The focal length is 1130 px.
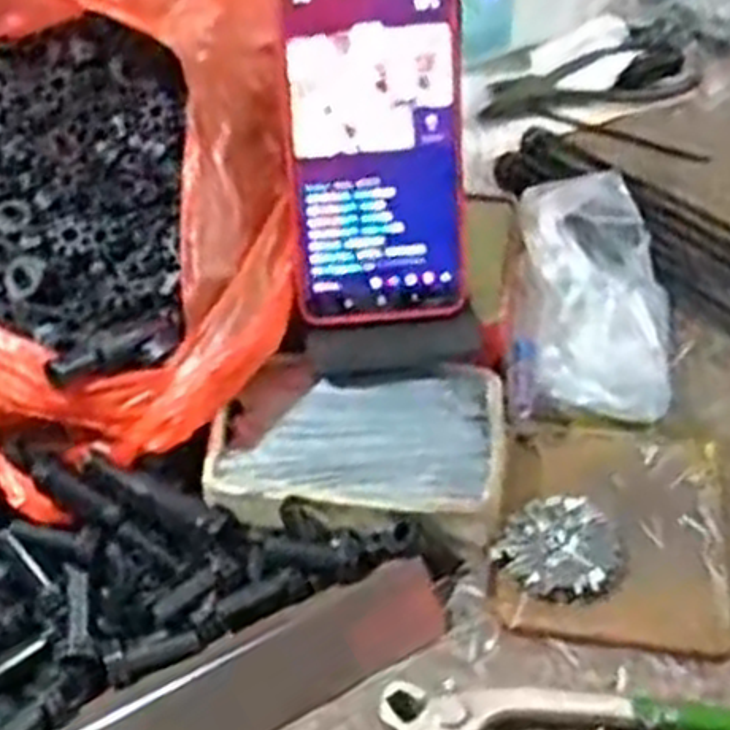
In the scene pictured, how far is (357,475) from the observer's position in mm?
509

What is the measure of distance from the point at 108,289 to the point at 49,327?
35mm

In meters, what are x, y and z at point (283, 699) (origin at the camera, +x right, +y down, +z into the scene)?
(-0.034, 0.137, 0.460)

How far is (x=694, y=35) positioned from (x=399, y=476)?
0.44 metres

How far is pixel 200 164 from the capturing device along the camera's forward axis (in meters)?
0.49

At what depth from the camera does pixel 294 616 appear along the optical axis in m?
0.47

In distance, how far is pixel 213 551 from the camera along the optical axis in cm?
47.4

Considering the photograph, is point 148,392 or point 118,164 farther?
point 118,164

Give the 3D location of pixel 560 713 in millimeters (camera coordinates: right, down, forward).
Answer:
(75, 134, 441)

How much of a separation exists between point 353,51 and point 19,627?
282mm

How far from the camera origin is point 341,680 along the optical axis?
0.47 m

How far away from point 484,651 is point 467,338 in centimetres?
14.4

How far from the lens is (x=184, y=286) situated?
0.48 metres

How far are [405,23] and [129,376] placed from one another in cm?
19.4

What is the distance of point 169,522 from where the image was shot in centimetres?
48.1

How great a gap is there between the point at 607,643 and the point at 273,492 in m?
0.15

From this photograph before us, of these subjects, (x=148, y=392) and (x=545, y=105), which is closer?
(x=148, y=392)

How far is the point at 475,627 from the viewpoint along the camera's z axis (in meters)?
0.48

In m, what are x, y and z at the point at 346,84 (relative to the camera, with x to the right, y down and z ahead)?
(-0.008, -0.123, 0.500)

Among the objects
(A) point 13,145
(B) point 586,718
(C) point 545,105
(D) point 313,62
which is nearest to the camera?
(B) point 586,718

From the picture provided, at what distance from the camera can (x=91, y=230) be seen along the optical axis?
521 mm

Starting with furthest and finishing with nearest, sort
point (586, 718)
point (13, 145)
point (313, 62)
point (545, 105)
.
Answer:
point (545, 105) > point (13, 145) > point (313, 62) > point (586, 718)

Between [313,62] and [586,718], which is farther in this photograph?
[313,62]
